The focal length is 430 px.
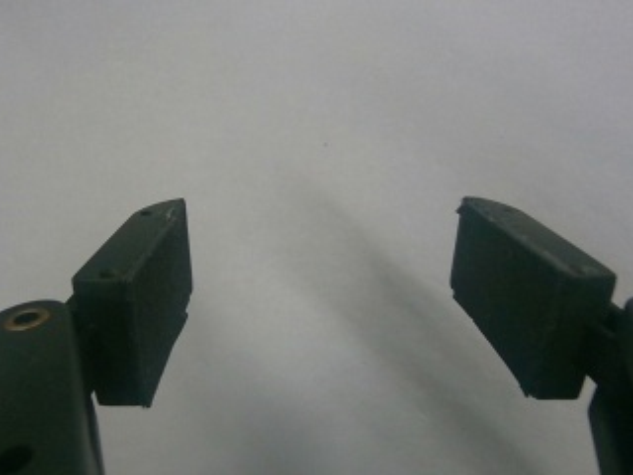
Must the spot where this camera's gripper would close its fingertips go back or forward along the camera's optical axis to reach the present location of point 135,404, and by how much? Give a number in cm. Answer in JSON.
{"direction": "back", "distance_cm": 3.8}

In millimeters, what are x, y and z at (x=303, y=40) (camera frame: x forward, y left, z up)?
(181, 6, 83)

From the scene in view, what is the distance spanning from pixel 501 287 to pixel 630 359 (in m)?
0.026

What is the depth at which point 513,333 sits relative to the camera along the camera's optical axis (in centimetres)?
8.5

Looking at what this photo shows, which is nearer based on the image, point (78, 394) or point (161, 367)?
point (78, 394)

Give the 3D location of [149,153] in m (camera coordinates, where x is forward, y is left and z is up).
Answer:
(0.172, 0.068, 0.034)

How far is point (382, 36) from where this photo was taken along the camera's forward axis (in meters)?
0.175

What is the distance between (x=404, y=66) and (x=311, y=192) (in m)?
0.063

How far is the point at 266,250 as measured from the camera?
151mm

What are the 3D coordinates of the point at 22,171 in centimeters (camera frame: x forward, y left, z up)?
(17.9, 12.8, 2.9)

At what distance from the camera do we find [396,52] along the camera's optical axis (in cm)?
17.2

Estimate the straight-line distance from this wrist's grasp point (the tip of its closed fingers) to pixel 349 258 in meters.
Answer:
0.035

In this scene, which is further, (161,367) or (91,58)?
(91,58)

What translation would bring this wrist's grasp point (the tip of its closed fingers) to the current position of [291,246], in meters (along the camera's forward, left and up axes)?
(0.038, 0.011, 0.003)

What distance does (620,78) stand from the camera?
0.508ft

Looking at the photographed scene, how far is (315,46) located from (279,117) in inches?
1.43

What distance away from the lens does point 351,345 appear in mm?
136

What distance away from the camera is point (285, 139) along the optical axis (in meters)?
0.165

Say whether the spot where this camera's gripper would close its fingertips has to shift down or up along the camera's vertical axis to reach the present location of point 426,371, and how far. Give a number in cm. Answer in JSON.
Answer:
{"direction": "down", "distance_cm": 3.4}

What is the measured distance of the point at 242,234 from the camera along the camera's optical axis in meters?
0.154

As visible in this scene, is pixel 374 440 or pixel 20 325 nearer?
pixel 20 325

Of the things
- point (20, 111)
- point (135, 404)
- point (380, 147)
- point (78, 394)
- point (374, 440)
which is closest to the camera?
point (78, 394)

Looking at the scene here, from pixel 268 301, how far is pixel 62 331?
84 mm

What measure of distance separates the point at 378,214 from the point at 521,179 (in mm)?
48

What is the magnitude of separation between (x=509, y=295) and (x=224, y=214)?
0.104m

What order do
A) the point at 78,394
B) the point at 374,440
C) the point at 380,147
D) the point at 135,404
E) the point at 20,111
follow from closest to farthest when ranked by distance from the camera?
the point at 78,394 < the point at 135,404 < the point at 374,440 < the point at 380,147 < the point at 20,111

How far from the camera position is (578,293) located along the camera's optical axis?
72 mm
